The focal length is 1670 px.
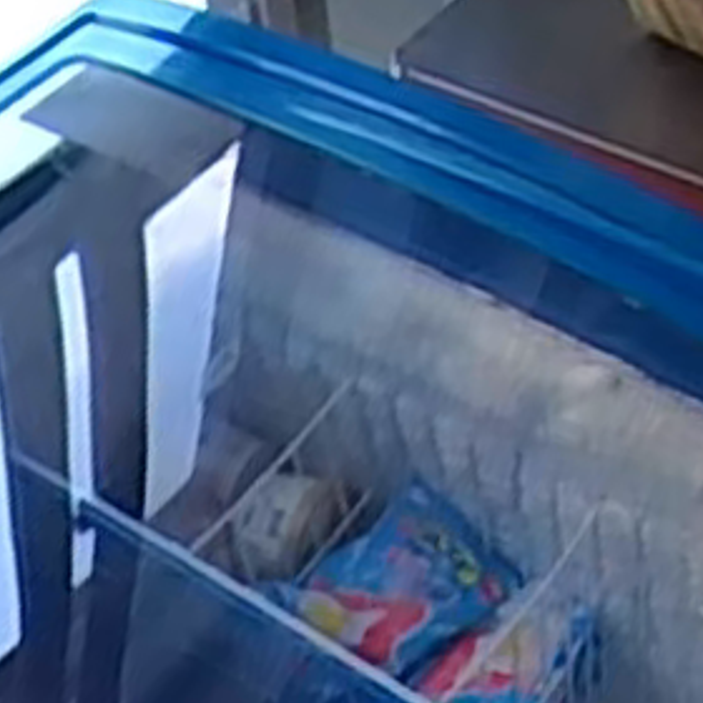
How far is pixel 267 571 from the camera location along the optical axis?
42.75 inches

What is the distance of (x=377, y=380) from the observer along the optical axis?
1.026 meters

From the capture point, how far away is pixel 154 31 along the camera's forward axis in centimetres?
102.0

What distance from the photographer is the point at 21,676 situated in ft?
3.730

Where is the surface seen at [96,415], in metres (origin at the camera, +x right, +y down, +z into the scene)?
(-0.191, 0.048, 1.273)

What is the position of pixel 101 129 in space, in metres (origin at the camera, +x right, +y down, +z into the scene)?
(-0.147, -0.131, 0.997)

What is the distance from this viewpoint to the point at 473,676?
3.386 ft

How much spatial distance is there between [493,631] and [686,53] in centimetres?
39.4

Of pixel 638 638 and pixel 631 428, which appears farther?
pixel 638 638

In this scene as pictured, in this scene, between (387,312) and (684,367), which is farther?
(387,312)

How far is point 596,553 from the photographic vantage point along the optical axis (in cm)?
101.3

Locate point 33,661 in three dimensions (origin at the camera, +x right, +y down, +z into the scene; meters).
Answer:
(-0.211, 0.207, 1.136)

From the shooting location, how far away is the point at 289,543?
109.2cm

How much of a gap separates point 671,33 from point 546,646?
403 millimetres

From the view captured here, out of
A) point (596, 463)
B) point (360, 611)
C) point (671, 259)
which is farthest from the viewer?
point (360, 611)

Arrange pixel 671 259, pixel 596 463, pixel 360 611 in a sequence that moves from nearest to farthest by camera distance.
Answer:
pixel 671 259, pixel 596 463, pixel 360 611

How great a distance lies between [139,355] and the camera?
125.7 cm

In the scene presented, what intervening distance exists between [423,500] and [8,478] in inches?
11.88

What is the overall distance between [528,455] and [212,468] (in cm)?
26.0

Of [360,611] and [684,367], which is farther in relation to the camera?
[360,611]

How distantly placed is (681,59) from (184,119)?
1.090ft

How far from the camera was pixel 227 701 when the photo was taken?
1.072m

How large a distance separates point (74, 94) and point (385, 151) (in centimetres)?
20.4
